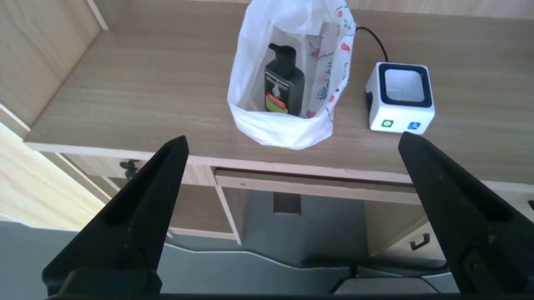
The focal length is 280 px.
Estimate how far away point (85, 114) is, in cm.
49.7
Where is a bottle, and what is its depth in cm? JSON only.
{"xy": [284, 76], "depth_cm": 40.8}
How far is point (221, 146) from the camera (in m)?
0.456
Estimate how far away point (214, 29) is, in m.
0.633
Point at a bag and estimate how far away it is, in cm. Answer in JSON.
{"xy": [310, 25], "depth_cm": 56.6}
